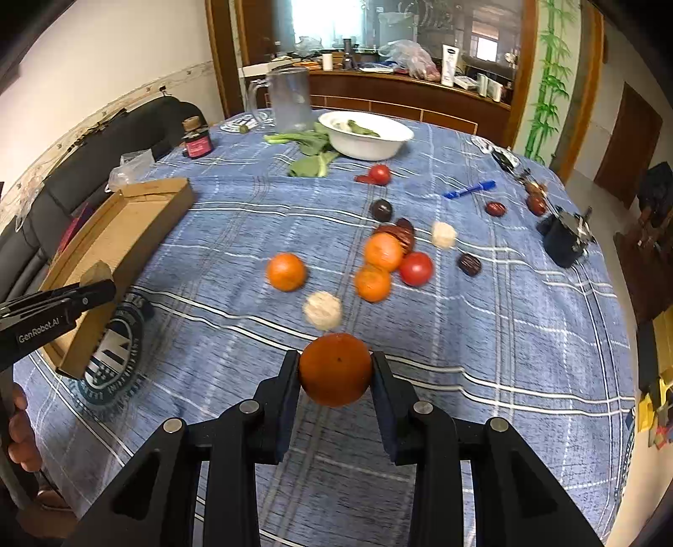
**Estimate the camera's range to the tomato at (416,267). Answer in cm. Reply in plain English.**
From the lens, the tomato at (416,267) is about 21.4cm away.

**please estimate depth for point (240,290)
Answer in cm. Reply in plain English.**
Point (240,290) sits 22.9cm from the camera.

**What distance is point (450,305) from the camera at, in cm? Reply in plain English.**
Point (450,305) has a depth from the camera of 21.5cm.

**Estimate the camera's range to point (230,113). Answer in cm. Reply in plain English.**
In camera coordinates, point (230,113) has a depth of 121.8cm.

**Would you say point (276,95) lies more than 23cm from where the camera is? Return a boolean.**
True

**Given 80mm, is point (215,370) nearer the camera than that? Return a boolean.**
False

